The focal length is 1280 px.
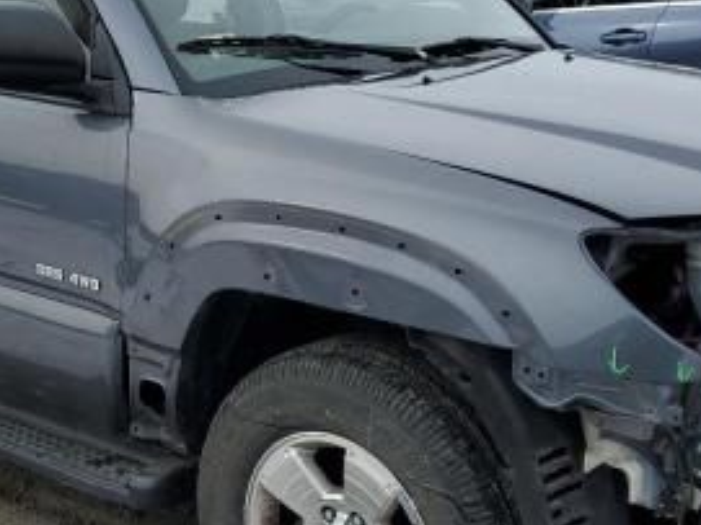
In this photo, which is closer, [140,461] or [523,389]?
[523,389]

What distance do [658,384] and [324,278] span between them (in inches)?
27.8

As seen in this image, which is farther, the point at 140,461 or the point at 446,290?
the point at 140,461

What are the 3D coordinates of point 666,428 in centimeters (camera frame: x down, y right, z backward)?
(30, 56, -235)

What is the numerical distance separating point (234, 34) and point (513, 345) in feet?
4.25

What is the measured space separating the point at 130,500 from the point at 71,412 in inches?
13.2

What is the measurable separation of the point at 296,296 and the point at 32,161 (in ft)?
2.96

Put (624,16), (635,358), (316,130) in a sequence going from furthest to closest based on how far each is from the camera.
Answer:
(624,16) → (316,130) → (635,358)

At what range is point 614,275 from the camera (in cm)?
248

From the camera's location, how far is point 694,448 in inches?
94.2

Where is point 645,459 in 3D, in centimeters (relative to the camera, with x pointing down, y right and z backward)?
(36, 54, -242)

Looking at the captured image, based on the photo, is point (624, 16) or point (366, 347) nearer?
point (366, 347)

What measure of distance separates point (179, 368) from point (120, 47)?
796 millimetres

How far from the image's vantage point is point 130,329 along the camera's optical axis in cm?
306

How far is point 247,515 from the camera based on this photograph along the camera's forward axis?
2933 mm

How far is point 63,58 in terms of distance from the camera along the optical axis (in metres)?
2.98

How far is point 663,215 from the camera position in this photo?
2438 mm

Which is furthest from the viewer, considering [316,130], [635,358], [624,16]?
[624,16]

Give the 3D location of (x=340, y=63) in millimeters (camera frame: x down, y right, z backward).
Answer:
(-511, -29, -3312)

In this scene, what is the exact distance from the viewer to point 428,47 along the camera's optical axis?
3610mm

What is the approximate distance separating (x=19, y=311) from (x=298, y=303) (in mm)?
843

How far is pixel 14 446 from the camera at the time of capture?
3351 millimetres

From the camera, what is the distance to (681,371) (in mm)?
2344
